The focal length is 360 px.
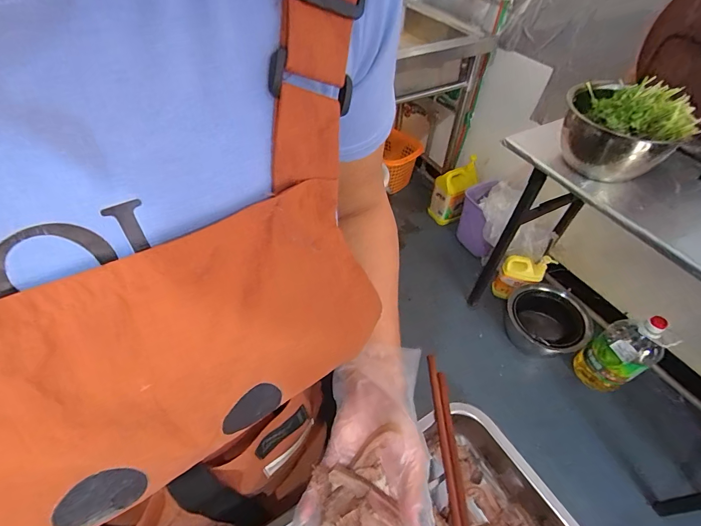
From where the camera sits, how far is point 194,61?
0.14m

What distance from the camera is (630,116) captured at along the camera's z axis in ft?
2.69

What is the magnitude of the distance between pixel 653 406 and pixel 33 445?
1.79 m

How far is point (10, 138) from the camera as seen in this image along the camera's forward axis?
0.378ft

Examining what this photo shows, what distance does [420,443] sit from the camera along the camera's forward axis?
0.30m

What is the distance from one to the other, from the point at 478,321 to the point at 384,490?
131.1 centimetres

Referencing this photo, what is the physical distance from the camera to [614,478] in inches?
45.64

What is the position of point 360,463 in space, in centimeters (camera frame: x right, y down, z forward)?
(0.8, 17.7, 31.3)

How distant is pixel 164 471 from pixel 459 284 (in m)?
1.60

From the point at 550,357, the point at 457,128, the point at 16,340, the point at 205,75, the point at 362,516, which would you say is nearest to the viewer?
the point at 16,340

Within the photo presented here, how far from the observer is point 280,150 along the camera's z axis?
0.16 m

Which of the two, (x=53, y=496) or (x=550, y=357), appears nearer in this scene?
(x=53, y=496)

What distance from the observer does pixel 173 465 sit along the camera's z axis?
0.16 meters

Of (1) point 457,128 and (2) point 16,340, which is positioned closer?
(2) point 16,340

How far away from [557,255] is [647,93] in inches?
35.76

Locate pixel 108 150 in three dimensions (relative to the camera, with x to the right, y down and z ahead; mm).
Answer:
(-86, -40, 129)

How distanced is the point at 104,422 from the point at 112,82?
0.407 ft

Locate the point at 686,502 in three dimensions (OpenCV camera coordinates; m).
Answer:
(1.032, 0.739, 1.111)

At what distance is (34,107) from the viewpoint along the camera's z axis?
117mm

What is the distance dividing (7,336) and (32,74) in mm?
85

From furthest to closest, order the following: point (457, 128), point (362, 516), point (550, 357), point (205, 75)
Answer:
point (457, 128), point (550, 357), point (362, 516), point (205, 75)

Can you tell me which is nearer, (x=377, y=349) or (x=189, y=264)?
(x=189, y=264)

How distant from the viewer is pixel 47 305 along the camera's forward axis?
124mm
